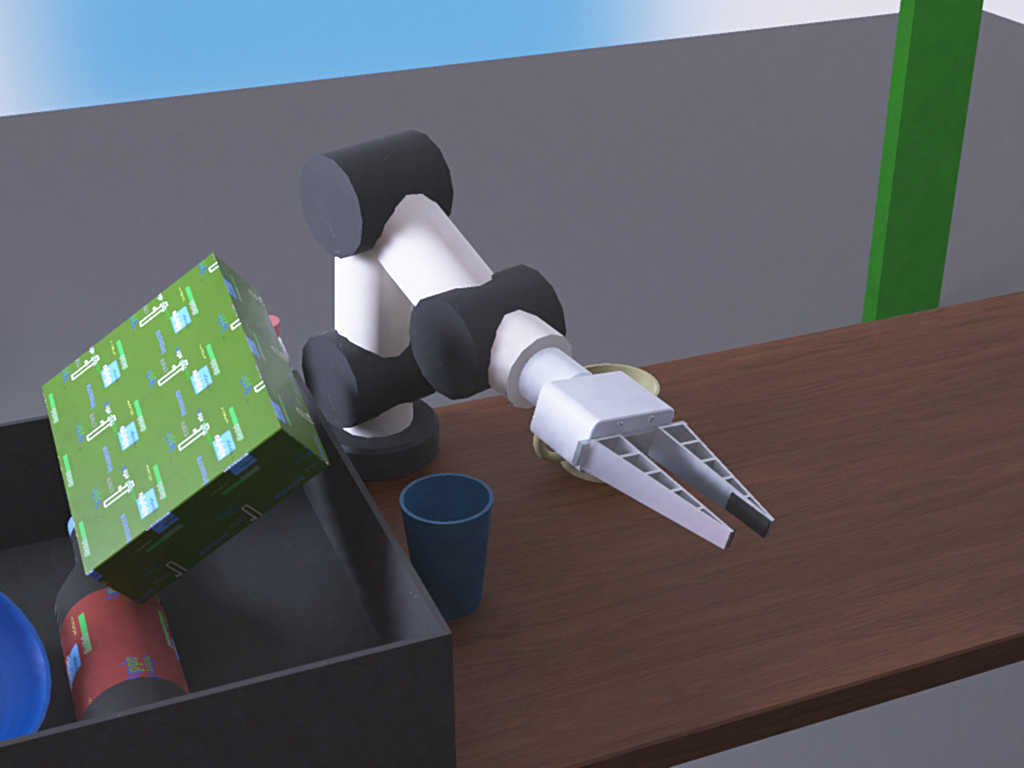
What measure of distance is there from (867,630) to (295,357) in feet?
8.598

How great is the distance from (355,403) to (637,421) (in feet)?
0.978

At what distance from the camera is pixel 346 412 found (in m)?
1.297

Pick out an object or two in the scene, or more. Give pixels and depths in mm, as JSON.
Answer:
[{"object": "cup", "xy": [449, 544], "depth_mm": 1098}]

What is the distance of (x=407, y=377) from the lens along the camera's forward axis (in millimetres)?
1302

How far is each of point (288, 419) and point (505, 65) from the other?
510.4 centimetres

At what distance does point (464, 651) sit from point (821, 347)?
2.087ft

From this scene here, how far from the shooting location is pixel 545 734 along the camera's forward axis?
1025 millimetres

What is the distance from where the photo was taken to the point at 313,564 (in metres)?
1.204

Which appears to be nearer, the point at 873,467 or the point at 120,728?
the point at 120,728

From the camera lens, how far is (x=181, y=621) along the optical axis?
1.137m

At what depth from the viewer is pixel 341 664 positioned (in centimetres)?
91.1

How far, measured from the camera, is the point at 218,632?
1124 millimetres

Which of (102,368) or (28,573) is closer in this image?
(102,368)

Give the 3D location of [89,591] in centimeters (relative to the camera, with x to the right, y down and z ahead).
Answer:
(-30.7, 15.1, 104.9)

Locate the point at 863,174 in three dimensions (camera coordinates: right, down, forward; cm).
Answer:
(115.9, -69.1, 475.3)

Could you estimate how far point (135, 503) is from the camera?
1.008 meters

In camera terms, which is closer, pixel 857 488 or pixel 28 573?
pixel 28 573
